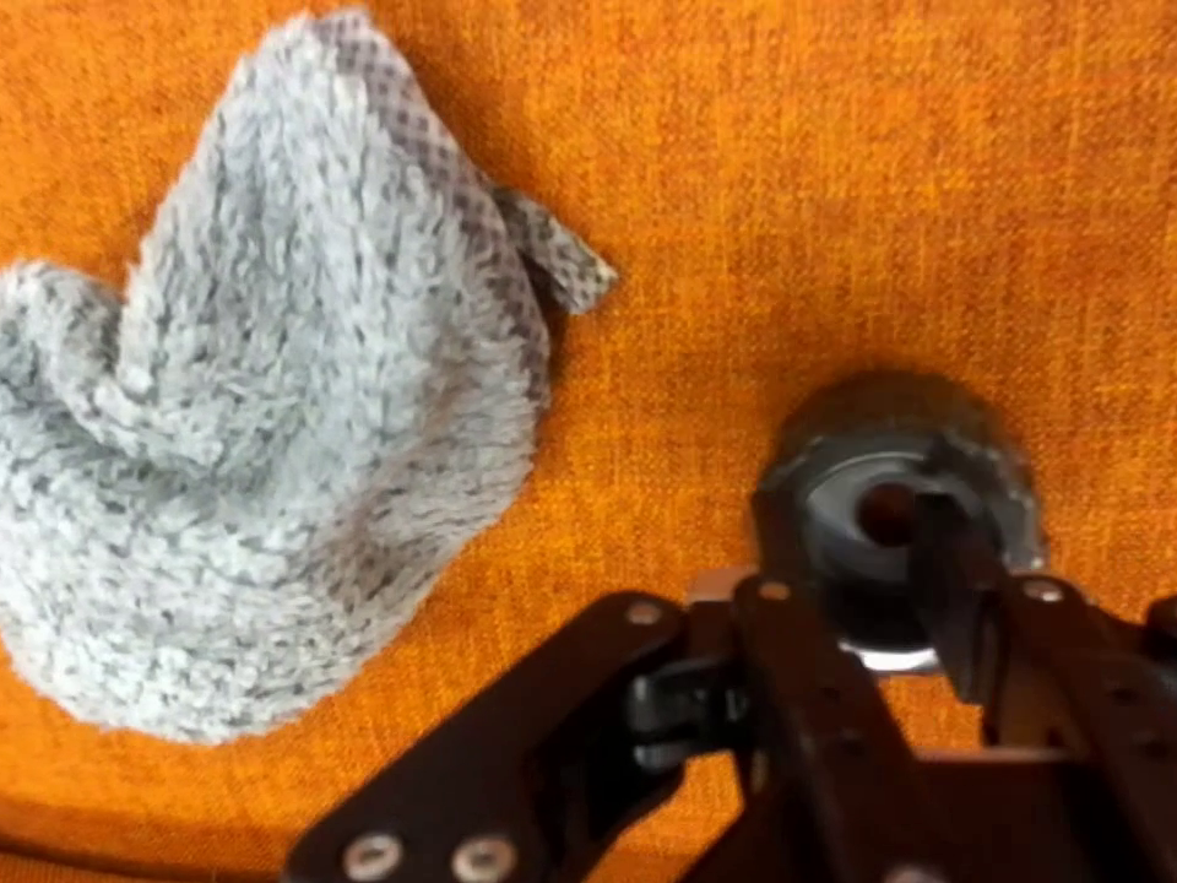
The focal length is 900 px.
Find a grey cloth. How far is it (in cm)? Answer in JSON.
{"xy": [221, 455], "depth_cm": 17.3}
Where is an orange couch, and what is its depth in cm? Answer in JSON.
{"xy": [1108, 206], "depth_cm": 18.3}
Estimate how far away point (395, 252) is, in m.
0.163
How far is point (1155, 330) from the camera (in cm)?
19.0
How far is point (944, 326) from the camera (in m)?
0.197
